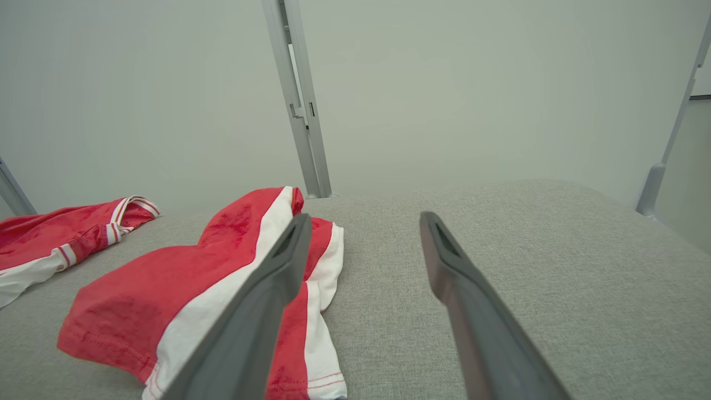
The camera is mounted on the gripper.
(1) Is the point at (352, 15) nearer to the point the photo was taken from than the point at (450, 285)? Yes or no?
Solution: no
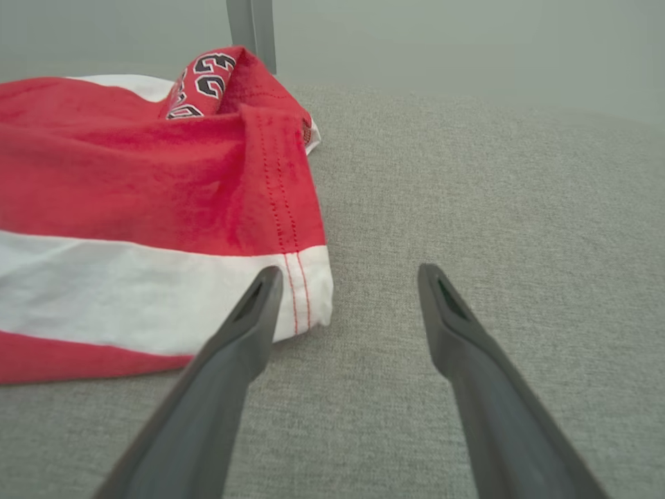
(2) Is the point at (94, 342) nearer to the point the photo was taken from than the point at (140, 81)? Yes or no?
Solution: yes
